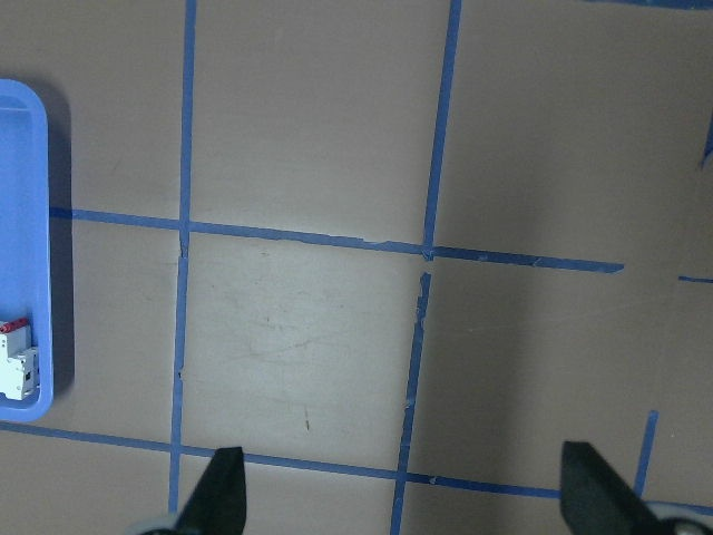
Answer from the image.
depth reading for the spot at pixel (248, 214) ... 499 millimetres
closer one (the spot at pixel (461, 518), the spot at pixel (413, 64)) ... the spot at pixel (413, 64)
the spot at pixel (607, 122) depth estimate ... 464 millimetres
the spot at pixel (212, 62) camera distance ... 475 millimetres
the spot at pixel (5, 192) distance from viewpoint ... 506 millimetres
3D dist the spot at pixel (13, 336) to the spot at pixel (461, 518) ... 491 millimetres
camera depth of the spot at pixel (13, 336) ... 508 millimetres
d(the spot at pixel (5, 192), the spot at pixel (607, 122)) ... 576 millimetres
